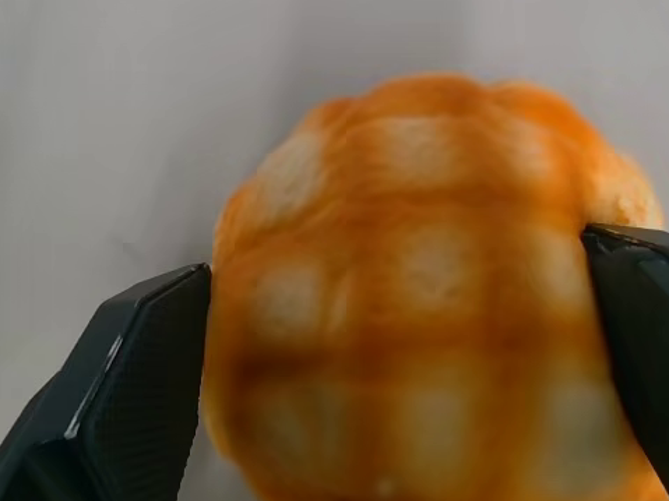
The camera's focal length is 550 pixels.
<question>Depth reading at the orange bun located at (423, 320)? Measure in centimetres. Not visible? Then just say null.</question>
<answer>The orange bun located at (423, 320) sits about 7.8 cm away.</answer>
<question>Between the point at (450, 290) and the point at (583, 278), what's the distance? Measure in centimetres.</question>
<answer>2.3 cm</answer>
